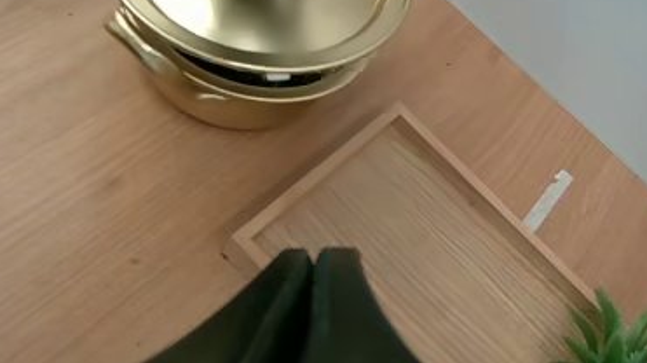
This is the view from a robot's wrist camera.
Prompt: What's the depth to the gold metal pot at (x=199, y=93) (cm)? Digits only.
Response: 39.0

